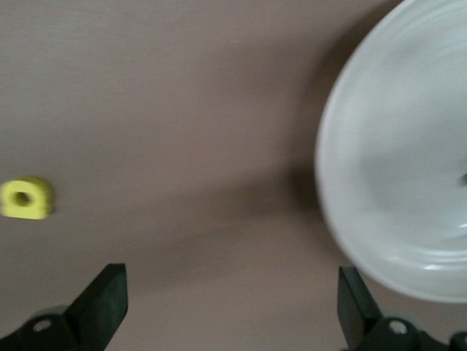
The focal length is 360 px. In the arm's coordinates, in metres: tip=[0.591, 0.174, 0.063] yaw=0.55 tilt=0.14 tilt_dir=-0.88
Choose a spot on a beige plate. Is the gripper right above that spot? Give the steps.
Beige plate: pixel (378, 152)
Where the gripper would land: (238, 210)
Offset right in the picture ≈ 0.085 m
Offset up in the picture ≈ 0.038 m
Picture right, in the arm's axes = (cos(yaw), sin(yaw)) = (cos(0.55), sin(0.55)) = (0.853, 0.523)
Picture up, in the arm's axes = (-sin(yaw), cos(yaw)) = (-0.523, 0.853)
Move = offset right × picture right + offset up × picture up = 0.085 × (0.853, 0.523) + 0.038 × (-0.523, 0.853) = (0.053, 0.077) m
New position = tip + move = (0.591, 0.174) + (0.053, 0.077) = (0.644, 0.251) m
Length of the move = √(0.053² + 0.077²) = 0.093 m
Lined up (within 0.02 m)? 0.093 ≥ 0.02, so no
